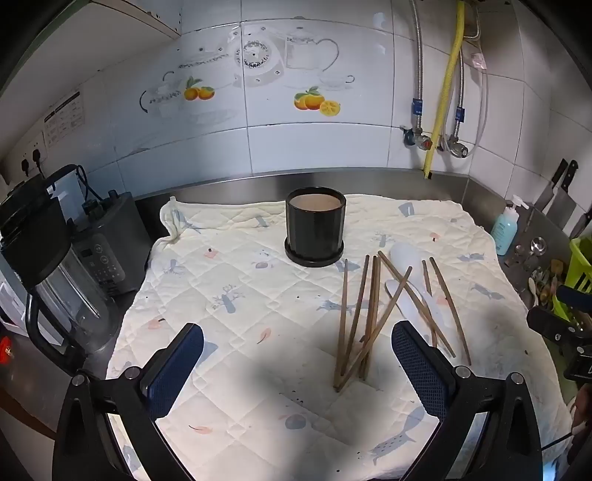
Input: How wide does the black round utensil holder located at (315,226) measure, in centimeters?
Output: 9.7 centimeters
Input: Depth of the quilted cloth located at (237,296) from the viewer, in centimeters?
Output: 35.3 centimeters
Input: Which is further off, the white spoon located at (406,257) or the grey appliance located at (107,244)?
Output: the white spoon
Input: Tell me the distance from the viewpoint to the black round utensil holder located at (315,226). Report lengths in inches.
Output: 14.0 inches
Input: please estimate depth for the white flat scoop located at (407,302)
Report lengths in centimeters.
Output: 31.9 centimeters
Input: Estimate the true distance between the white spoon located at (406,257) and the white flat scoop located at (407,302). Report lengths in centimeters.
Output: 12.4 centimeters
